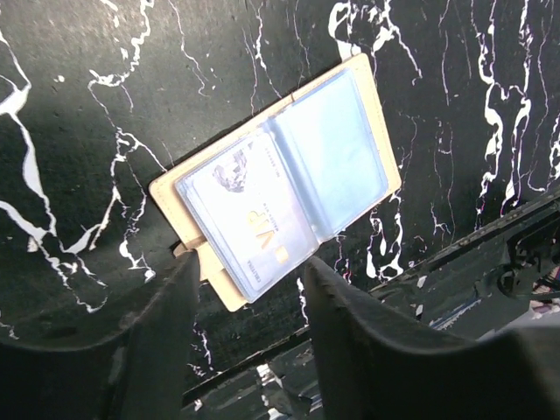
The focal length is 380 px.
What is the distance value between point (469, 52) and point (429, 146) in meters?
0.08

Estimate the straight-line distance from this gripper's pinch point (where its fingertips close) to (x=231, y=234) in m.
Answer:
0.08

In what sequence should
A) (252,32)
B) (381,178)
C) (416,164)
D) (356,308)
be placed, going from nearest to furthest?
1. (356,308)
2. (252,32)
3. (381,178)
4. (416,164)

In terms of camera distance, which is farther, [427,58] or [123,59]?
[427,58]

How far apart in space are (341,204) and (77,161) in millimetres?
166

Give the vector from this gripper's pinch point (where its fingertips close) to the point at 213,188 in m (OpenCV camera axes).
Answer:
(-0.025, -0.031, 0.061)

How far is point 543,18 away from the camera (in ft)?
1.10

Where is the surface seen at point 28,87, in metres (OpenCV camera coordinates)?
(-0.114, -0.056, 0.163)

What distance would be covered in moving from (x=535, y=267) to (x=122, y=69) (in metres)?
0.45

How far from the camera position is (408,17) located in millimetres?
261

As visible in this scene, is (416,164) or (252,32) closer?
(252,32)

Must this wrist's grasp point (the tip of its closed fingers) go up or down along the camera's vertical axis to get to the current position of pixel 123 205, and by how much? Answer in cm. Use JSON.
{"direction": "up", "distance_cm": 2.2}

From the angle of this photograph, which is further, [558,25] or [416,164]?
[558,25]

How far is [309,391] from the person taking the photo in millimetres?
321

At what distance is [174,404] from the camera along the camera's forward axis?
3.99 inches

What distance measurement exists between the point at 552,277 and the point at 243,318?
41.3 centimetres

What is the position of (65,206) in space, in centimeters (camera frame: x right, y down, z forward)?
(-10.9, -0.2, 18.4)

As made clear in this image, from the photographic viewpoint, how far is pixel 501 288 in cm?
42.0

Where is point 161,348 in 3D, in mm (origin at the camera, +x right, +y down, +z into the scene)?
(-28, 33, 87)

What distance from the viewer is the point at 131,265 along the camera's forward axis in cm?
20.9

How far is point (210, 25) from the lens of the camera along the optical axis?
0.646 ft

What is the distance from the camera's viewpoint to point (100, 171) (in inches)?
7.40

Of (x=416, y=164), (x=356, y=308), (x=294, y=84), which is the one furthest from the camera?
(x=416, y=164)

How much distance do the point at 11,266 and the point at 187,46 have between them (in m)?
0.14

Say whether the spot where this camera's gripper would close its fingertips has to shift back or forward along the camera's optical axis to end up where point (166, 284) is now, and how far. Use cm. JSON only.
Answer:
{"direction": "back", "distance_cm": 4.5}

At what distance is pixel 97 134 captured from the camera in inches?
7.20

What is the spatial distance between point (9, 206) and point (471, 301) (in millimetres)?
415
